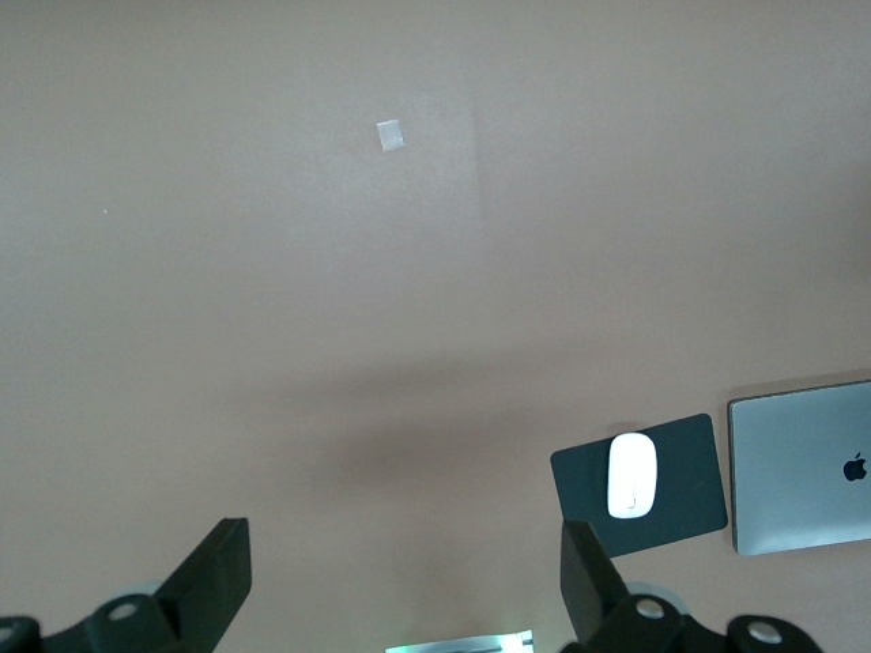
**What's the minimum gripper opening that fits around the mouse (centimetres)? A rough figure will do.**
6 cm

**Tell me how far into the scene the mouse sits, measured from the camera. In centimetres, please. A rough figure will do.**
65 cm

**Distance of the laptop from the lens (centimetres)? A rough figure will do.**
66 cm

